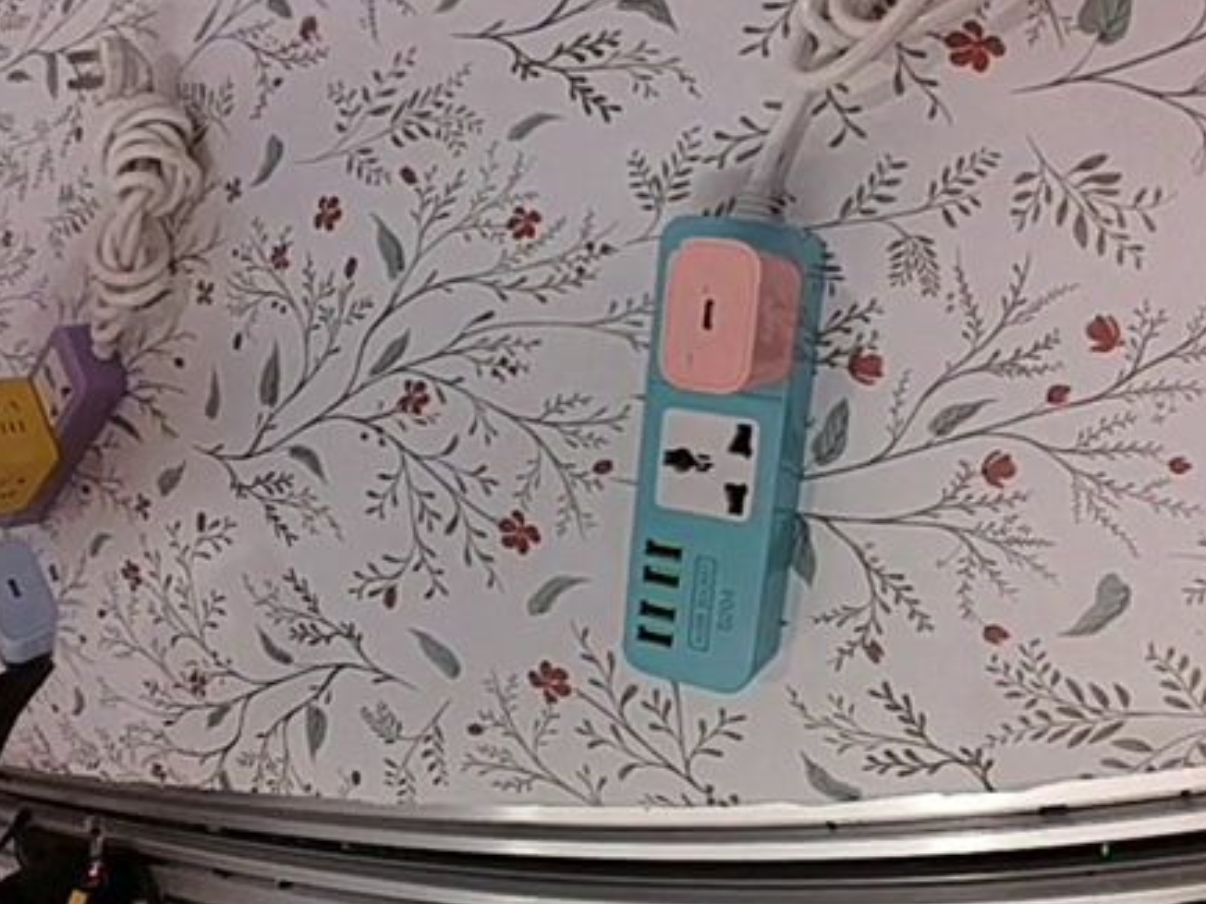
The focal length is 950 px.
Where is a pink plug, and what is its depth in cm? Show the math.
Position in the image: (733, 295)
Endpoints: (722, 393), (739, 242)
Span in the image = √((739 - 722)² + (393 - 242)²) = 152 px
Real span ≈ 4.2 cm
Distance from the camera = focal length × real span / span in the image = 950 × 4.2 / 152 = 26.2 cm
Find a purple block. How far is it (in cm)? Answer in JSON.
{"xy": [79, 386], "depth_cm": 44.6}
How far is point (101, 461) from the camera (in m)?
0.493
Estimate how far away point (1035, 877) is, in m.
0.320
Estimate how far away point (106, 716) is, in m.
0.536
